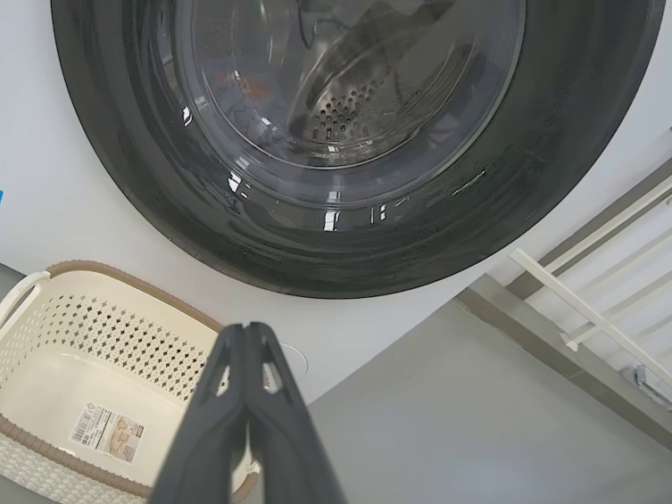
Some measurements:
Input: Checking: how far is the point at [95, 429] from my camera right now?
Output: 44.2 cm
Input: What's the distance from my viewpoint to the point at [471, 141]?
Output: 40.6 cm
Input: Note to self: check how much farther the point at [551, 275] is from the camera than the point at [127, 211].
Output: 118.0 cm
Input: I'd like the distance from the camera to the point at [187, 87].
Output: 37.8 cm
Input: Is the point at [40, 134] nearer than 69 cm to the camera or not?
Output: yes
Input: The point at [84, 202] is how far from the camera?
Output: 42.6 cm
